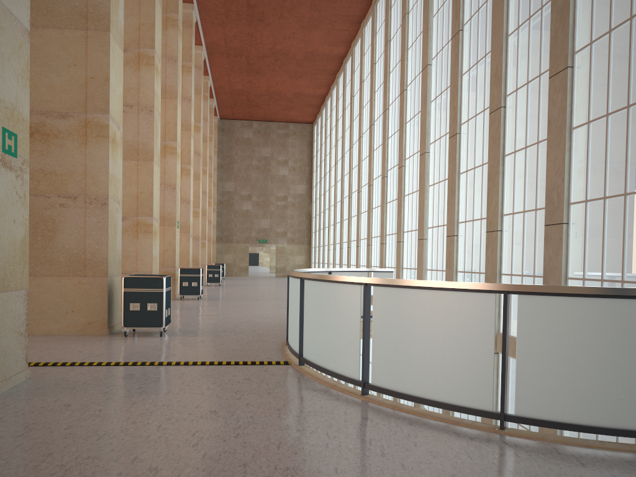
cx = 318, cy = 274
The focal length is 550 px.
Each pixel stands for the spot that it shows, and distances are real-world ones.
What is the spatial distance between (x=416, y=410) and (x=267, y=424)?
6.67ft

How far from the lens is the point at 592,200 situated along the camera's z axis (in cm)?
1157

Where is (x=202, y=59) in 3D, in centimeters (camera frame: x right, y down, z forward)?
(-845, -1565, 4008)

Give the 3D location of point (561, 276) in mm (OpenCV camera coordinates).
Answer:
(5518, 35, 12440)

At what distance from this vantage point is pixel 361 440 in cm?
617

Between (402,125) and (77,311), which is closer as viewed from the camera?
(77,311)

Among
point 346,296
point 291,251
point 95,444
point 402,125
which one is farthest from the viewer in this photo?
point 291,251

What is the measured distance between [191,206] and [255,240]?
27.2 metres

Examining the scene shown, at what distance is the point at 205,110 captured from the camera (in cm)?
4634

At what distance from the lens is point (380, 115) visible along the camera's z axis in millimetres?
30473

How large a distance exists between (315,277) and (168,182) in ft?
64.1

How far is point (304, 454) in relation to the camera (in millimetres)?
5679

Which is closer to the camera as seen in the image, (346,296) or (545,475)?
(545,475)

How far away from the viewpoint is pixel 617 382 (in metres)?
6.06

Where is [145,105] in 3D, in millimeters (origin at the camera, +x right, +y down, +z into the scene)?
(-6383, -6268, 20355)

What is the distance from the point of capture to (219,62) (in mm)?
43018

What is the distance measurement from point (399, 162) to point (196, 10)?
17.6m

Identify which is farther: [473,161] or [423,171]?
[423,171]

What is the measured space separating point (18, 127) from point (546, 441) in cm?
861

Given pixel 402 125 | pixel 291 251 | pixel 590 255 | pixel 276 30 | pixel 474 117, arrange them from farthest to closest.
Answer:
pixel 291 251 > pixel 276 30 > pixel 402 125 > pixel 474 117 > pixel 590 255

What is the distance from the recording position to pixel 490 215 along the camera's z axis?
1612 cm

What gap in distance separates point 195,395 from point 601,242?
863 centimetres

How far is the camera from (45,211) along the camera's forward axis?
13808 mm
